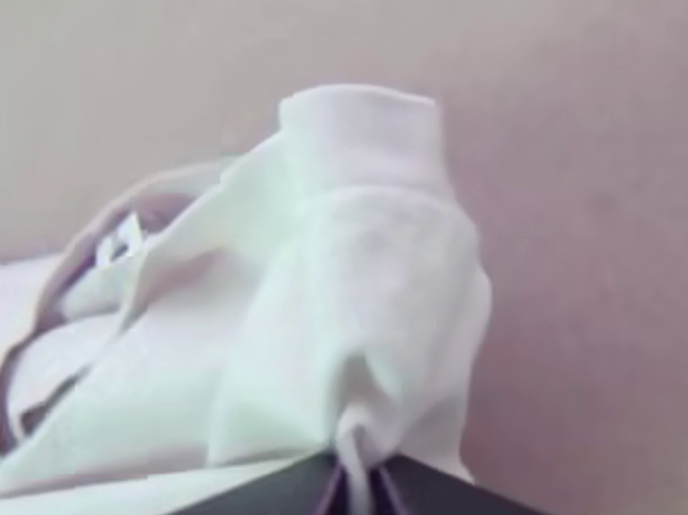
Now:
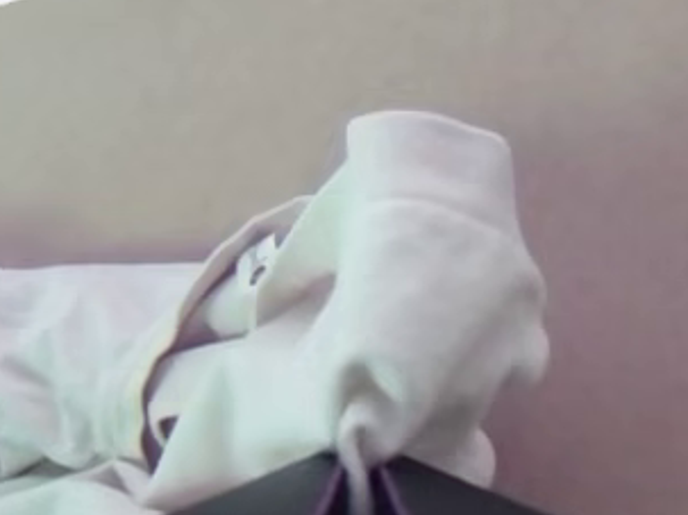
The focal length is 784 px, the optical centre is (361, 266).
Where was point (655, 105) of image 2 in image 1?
[558, 58]
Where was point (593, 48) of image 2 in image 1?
[489, 1]
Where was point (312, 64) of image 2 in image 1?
[195, 43]
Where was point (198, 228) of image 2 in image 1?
[86, 226]
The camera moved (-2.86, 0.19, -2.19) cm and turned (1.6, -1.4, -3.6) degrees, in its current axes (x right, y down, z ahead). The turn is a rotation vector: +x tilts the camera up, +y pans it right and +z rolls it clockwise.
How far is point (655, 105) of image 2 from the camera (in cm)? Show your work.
Match in image 1: (558, 58)
Lens distortion: too large to triangulate
Depth by eye: about 23.0 cm
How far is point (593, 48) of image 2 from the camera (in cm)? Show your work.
Match in image 1: (489, 1)
Lens distortion: too large to triangulate
Depth by eye: about 24.5 cm
